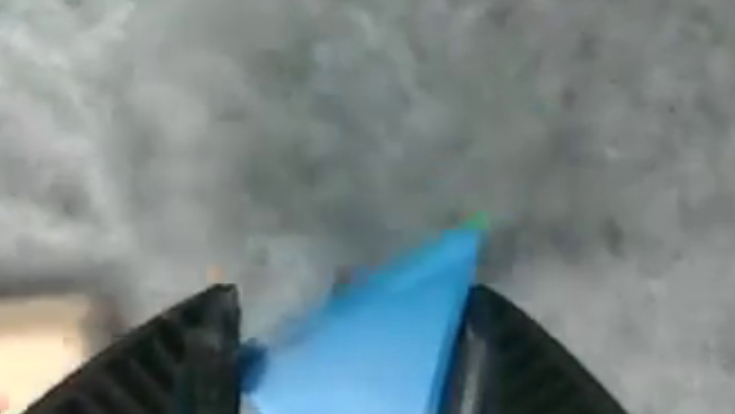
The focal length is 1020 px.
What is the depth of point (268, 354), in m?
0.119
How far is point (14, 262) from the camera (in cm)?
13.0
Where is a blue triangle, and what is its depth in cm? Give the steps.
Location: (347, 383)
Edges: (253, 364), (437, 409)
Apparent size = sqrt((437 - 253)^2 + (409 - 364)^2) = 189 px
Physical size: about 2.2 cm
Distance from the camera = focal length * physical size / apparent size = 1020 * 2.2 / 189 = 11.9 cm
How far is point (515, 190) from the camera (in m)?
0.122
